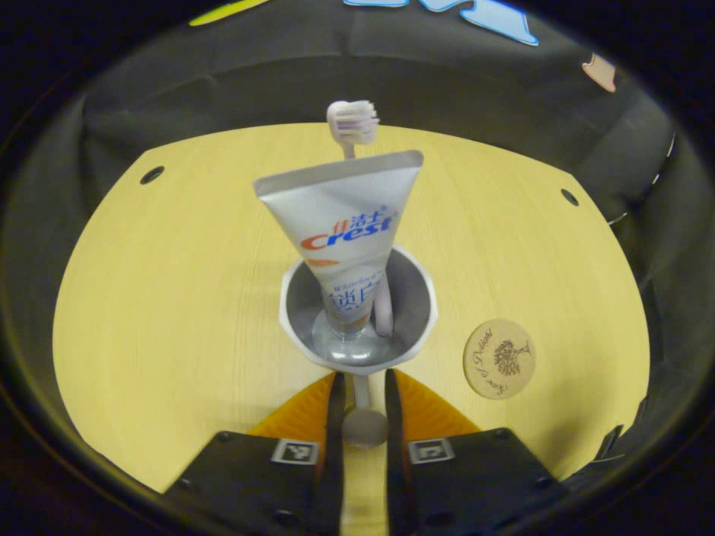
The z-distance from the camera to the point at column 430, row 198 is 328 mm.
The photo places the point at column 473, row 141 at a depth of 444 mm.
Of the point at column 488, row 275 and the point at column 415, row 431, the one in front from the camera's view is the point at column 415, row 431.
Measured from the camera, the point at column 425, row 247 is 281 mm away.
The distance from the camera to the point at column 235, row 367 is 193 mm.
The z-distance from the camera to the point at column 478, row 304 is 247 mm.
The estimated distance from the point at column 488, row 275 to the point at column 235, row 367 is 303 mm.
